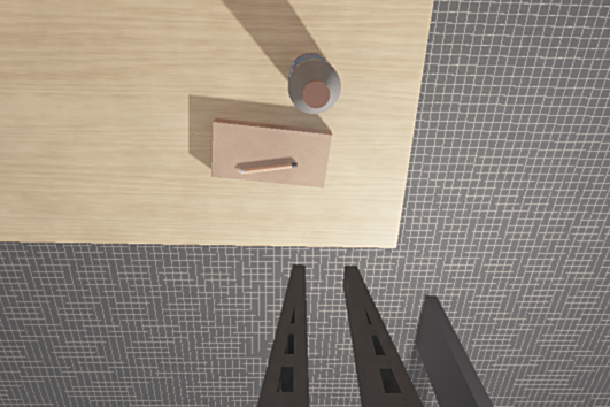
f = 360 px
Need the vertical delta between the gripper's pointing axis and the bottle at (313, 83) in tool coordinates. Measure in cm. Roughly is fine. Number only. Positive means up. +1
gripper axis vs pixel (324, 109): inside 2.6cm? No
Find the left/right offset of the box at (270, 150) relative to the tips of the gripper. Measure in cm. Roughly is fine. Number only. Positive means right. -5
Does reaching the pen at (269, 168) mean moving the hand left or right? left
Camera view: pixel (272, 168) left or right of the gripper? left
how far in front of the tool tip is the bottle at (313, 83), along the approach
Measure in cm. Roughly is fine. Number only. 30
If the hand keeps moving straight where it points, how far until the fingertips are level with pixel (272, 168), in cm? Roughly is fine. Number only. 42
